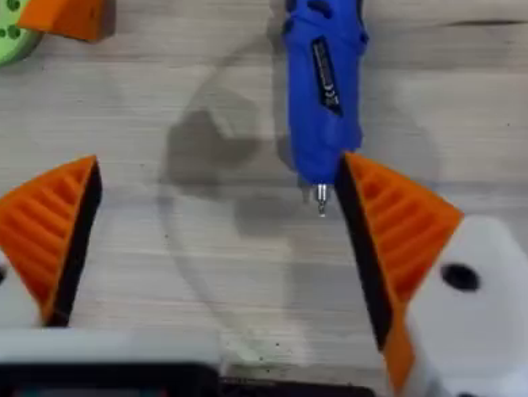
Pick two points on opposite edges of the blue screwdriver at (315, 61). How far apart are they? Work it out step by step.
Actual span ≈ 4.5 cm
Edge pixels: (289, 63), (359, 60)
Span in the image = √((359 - 289)² + (63 - 60)²) = 70 px
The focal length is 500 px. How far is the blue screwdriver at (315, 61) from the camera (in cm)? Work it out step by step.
Distance from the camera = focal length · actual span / span in the image = 500 · 4.5 / 70 = 32.1 cm
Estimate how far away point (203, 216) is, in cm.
37.5
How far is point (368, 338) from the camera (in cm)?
37.6
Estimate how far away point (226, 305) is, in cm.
38.3
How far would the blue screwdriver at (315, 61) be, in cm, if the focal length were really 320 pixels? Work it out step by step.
Distance from the camera = focal length · actual span / span in the image = 320 · 4.5 / 70 = 20.6 cm
